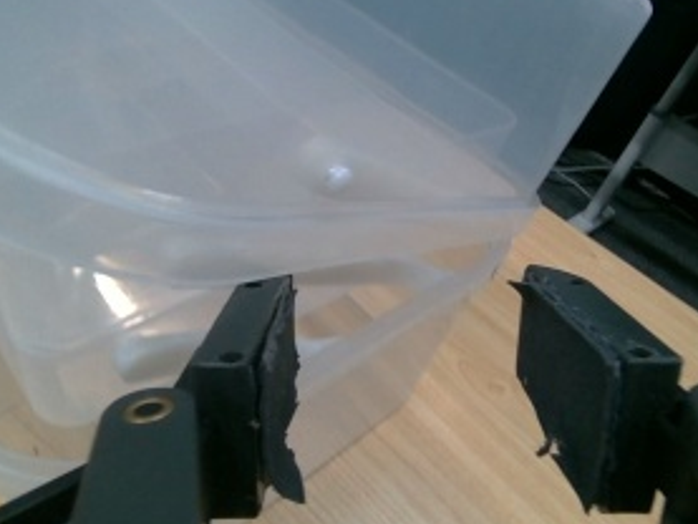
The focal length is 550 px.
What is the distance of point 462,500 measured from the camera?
0.769ft

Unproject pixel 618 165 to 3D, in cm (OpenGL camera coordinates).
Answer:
(75.6, 27.2, -151.8)

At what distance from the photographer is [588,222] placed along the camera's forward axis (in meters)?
1.618

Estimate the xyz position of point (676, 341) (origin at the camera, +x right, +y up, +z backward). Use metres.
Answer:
(0.212, -0.051, -0.346)

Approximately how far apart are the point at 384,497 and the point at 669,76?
1.942 meters

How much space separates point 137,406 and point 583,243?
0.391 m

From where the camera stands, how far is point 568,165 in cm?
190.4

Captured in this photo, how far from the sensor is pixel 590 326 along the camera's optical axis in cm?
7.9

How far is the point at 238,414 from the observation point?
72 mm

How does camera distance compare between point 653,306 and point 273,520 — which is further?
point 653,306

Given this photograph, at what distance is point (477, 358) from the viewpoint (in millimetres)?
296

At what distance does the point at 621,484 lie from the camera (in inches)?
2.88

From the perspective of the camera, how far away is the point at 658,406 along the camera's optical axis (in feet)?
0.229

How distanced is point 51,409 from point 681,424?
0.723 ft

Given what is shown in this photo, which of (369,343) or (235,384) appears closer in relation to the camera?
(235,384)

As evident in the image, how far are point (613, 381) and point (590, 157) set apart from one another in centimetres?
212.4

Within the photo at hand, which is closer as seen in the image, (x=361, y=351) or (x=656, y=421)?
(x=656, y=421)

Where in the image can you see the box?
[144,132]
